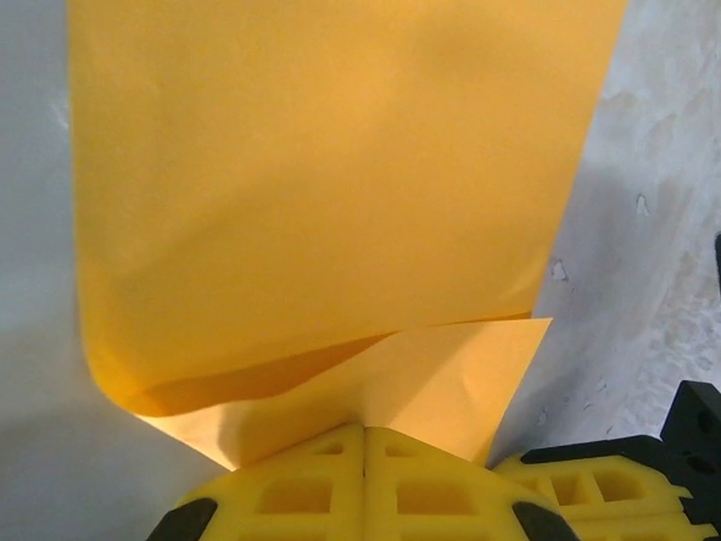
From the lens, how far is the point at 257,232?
65 millimetres

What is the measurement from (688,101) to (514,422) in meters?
0.12

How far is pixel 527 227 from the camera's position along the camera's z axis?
11.3cm

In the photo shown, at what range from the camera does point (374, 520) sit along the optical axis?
59mm

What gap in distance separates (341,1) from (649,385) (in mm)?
250

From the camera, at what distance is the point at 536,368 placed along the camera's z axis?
5.56 inches

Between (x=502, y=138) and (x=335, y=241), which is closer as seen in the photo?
(x=335, y=241)

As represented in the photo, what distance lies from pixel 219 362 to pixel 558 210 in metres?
0.09

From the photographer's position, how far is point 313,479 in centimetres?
7.1

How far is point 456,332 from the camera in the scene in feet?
0.34

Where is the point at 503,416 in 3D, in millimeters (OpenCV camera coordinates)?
(41, 41, 135)

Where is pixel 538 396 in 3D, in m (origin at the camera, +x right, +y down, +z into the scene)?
(0.056, 0.039, 0.149)

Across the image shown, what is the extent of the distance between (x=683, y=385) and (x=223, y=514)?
0.484 feet

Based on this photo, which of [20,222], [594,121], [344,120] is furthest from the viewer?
[594,121]

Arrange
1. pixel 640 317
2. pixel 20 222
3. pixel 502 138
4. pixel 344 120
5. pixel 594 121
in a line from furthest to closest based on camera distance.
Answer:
pixel 640 317 > pixel 594 121 > pixel 502 138 > pixel 344 120 > pixel 20 222

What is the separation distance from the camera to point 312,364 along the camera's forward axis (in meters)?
0.08

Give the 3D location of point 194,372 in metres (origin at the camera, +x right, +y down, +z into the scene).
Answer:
(-0.023, 0.014, 0.065)

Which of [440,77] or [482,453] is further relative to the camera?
[482,453]

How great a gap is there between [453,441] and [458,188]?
0.06m

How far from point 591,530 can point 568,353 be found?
0.189ft

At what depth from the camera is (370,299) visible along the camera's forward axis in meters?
0.08

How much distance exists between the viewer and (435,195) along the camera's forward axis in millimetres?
87
